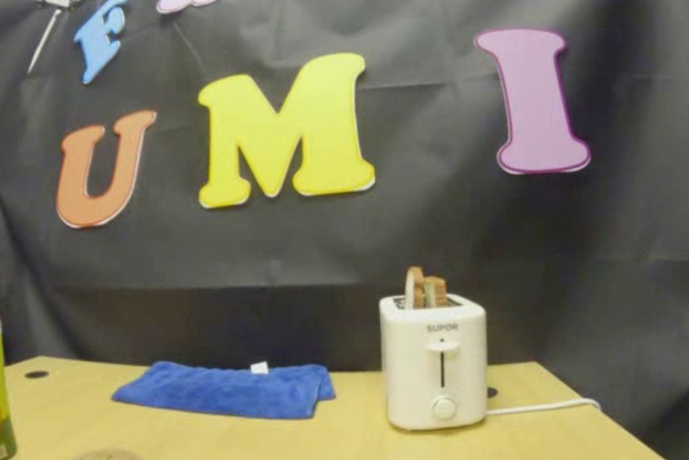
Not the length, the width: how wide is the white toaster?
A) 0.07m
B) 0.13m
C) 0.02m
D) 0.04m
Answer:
B)
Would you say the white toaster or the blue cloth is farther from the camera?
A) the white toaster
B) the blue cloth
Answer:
B)
